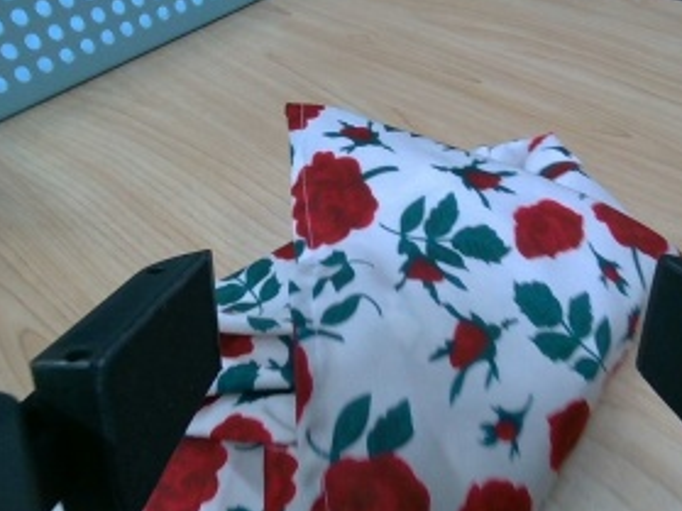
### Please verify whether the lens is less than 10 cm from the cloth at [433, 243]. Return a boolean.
false

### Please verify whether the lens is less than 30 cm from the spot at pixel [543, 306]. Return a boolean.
true

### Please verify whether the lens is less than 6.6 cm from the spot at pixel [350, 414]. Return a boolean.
false

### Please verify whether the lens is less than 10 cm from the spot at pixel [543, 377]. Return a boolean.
false

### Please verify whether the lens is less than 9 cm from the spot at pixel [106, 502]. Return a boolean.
true

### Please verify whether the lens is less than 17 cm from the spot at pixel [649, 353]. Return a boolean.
true

